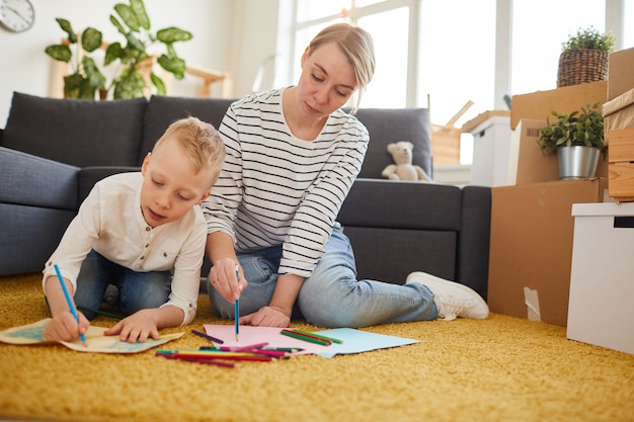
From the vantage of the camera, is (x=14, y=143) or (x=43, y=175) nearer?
(x=43, y=175)

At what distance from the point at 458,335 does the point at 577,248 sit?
327 millimetres

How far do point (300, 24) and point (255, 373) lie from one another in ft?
13.1

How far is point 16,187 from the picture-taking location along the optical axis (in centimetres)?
144

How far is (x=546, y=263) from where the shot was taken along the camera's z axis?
4.44 feet

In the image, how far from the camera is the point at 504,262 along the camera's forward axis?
1.48 meters

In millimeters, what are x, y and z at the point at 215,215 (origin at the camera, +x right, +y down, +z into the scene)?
(-224, 9, 1111)

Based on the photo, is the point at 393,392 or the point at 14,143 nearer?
the point at 393,392

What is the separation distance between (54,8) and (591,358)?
3844mm

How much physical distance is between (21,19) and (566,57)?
129 inches

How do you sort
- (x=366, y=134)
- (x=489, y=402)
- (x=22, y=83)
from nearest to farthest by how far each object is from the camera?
(x=489, y=402)
(x=366, y=134)
(x=22, y=83)

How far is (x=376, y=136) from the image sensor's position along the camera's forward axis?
2.12m

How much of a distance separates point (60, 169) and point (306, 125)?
918 mm

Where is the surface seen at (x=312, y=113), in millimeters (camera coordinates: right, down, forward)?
(-10, -209, 1087)

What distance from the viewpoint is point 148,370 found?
2.13 feet

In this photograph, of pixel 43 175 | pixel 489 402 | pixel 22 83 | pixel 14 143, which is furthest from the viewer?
pixel 22 83

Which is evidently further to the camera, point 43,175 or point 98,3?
point 98,3

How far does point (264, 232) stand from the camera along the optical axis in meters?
1.21

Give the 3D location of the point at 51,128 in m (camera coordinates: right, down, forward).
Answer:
(-1.12, -0.35, 2.14)

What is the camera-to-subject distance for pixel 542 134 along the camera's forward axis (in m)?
1.47

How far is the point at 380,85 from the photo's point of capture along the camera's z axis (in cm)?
380

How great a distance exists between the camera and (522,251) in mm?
1421

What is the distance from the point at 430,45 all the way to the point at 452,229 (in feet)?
7.50
